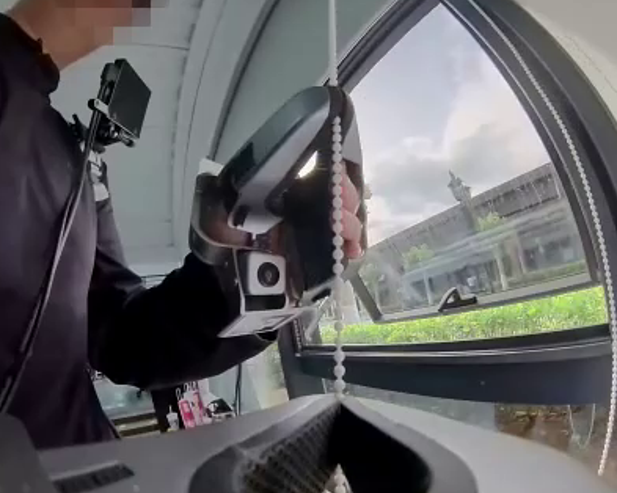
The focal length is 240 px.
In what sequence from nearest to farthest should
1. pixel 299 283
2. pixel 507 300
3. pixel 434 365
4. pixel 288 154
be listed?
pixel 288 154
pixel 299 283
pixel 434 365
pixel 507 300

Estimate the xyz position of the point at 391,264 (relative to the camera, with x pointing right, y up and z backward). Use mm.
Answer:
(283, -58, -777)

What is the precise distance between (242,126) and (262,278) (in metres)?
1.308

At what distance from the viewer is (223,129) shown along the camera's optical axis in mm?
1623

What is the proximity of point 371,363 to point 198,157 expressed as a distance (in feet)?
6.900

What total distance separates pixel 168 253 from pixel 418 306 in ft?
14.616

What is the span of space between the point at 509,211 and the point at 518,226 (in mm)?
45

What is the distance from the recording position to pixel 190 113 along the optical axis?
161.9 cm

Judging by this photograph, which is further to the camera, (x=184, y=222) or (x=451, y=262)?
(x=184, y=222)

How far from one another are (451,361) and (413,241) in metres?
0.447

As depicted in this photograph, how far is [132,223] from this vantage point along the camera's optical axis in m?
3.180

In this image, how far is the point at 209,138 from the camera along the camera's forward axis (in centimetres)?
173.6

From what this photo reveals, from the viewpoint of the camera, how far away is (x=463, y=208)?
0.552 metres

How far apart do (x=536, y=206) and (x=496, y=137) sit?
0.605ft

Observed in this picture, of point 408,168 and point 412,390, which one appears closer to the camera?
point 412,390

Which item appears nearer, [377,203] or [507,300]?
[507,300]

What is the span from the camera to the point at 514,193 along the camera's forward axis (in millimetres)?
444

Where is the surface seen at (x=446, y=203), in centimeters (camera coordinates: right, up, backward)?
(36.5, 12.6, -57.6)

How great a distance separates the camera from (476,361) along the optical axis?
26.6 cm

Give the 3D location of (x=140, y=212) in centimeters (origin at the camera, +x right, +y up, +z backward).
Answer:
(-229.4, 51.5, -300.1)

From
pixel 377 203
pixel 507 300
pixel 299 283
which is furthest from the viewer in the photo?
pixel 377 203

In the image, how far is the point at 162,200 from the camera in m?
2.898

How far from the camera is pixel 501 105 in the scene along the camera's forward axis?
39.9 centimetres
